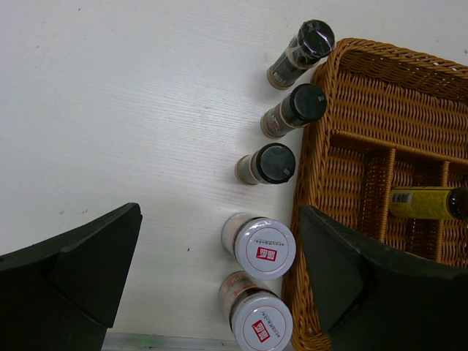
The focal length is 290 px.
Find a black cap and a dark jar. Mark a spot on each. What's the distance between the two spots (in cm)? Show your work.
Black cap: pixel (275, 162), depth ≈ 27.8 cm
Dark jar: pixel (312, 44), depth ≈ 29.1 cm
Gap across the image ≈ 12.8 cm
Depth gap = 29.1 - 27.8 = 1.3 cm
Distance = sqrt(gap across the image^2 + depth gap^2) = sqrt(12.8^2 + 1.3^2) = 12.9 cm
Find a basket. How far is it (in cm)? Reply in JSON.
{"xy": [392, 129], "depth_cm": 42.1}
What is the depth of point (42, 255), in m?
0.080
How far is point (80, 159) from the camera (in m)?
0.345
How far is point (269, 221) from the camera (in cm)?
28.9
